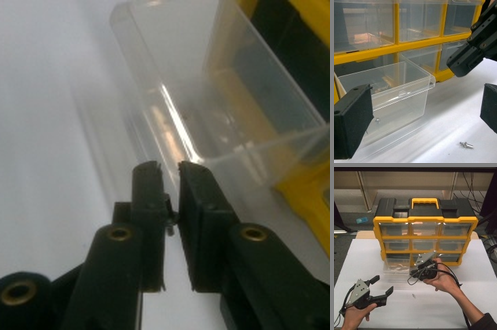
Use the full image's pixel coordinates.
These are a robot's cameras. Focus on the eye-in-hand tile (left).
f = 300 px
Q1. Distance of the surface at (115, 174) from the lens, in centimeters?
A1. About 23.9 cm

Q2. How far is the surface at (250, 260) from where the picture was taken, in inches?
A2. About 2.5 in

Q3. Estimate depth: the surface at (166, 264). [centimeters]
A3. About 21.0 cm

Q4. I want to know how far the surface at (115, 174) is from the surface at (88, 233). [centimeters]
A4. About 5.2 cm

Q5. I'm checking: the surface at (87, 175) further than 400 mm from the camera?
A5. No

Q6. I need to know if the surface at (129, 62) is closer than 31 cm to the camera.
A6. Yes

